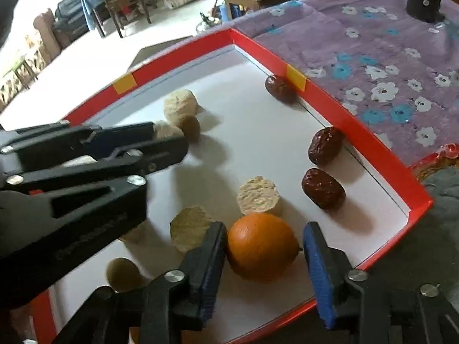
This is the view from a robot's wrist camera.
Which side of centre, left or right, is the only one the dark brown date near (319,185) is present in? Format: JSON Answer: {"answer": "right"}
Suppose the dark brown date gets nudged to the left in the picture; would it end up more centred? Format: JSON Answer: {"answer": "yes"}
